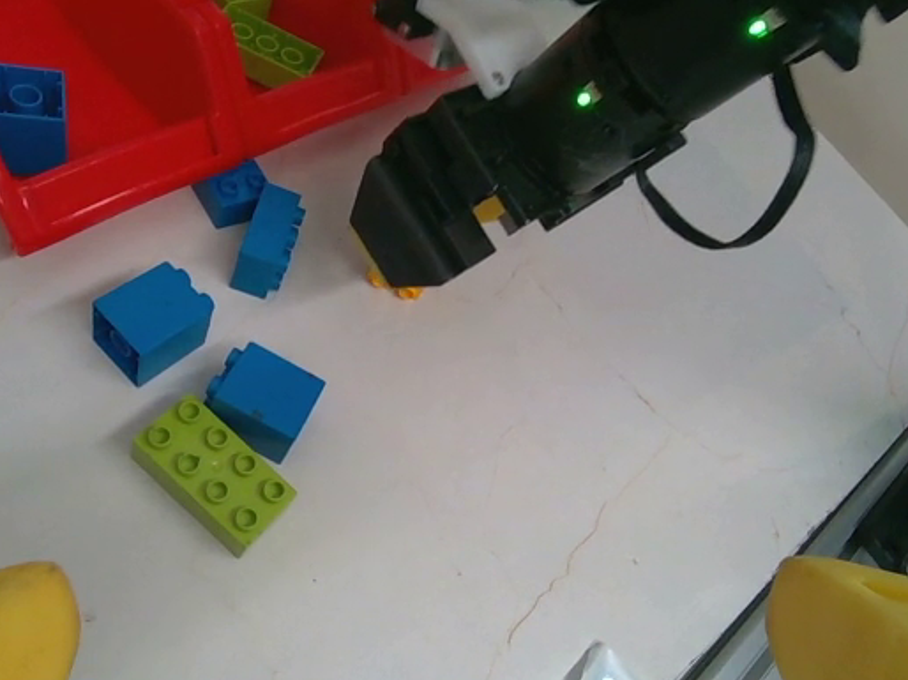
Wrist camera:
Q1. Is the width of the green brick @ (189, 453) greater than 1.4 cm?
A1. Yes

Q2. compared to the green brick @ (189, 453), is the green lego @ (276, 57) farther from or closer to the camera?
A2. farther

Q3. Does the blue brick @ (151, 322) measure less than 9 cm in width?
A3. Yes

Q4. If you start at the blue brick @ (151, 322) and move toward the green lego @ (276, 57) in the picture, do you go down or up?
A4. up

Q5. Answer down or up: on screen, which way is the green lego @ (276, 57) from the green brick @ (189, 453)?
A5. up

